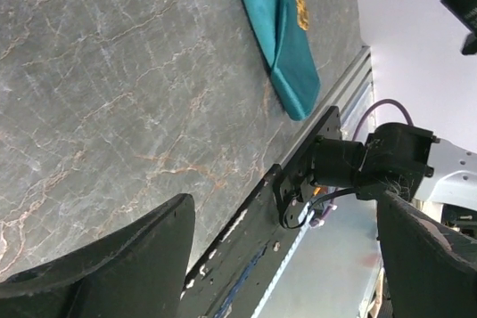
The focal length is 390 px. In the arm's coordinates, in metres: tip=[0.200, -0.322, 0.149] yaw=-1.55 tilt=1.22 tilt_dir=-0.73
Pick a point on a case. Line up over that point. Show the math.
Case: at (279, 27)
Going straight down, the gripper lands at: (62, 171)
Error right in the picture ≈ 0.218 m
Error up in the picture ≈ 0.112 m
Picture right, in the arm's axes = (cos(yaw), sin(yaw)) = (cos(-1.55), sin(-1.55)) = (0.021, -1.000)
Picture up, in the arm's axes = (-sin(yaw), cos(yaw)) = (1.000, 0.021)
Move = error right * picture right + error up * picture up = 0.218 * (0.021, -1.000) + 0.112 * (1.000, 0.021) = (0.117, -0.216) m
Goal = tip + move = (0.200, -0.322) + (0.117, -0.216) = (0.317, -0.538) m
Length of the move = sqrt(0.117^2 + (-0.216)^2) = 0.246 m
Lined up to begin with (within 0.02 m)? 0.246 >= 0.02, so no
